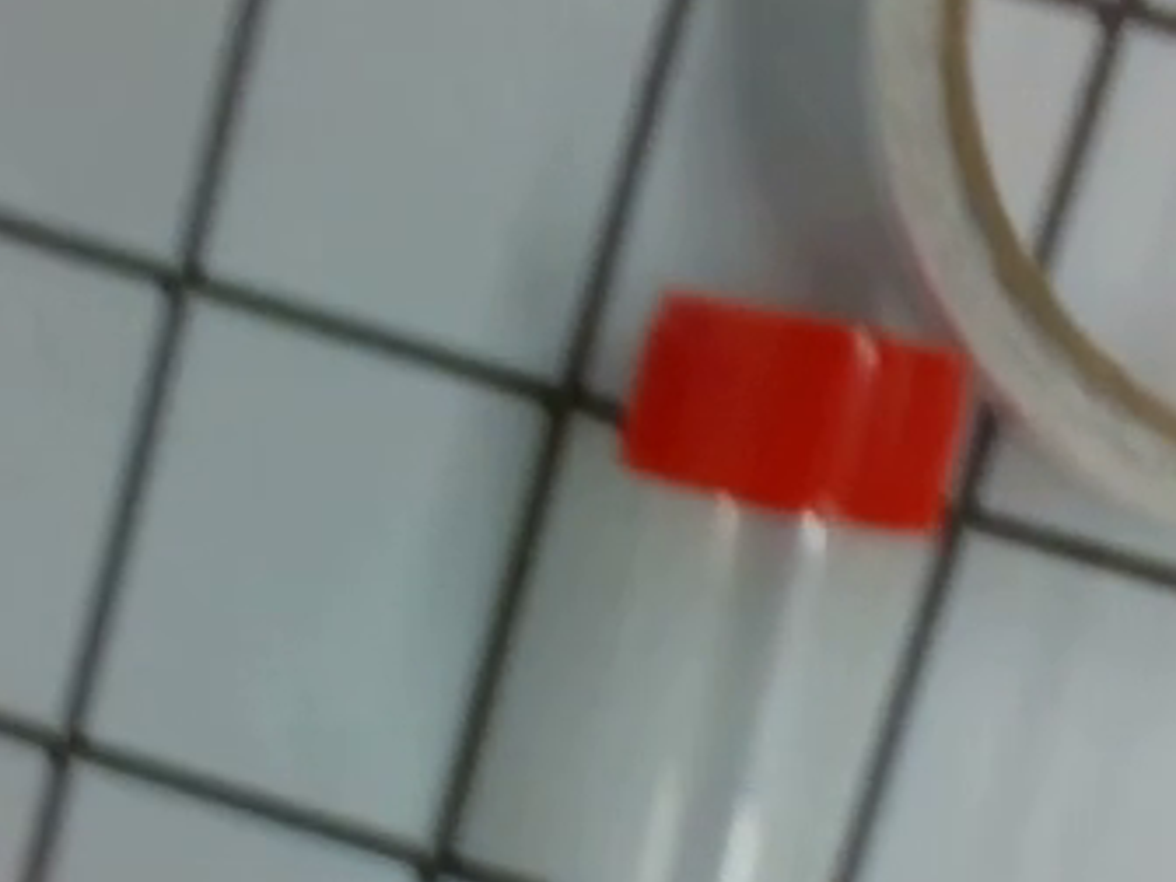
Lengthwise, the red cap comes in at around 3 cm.
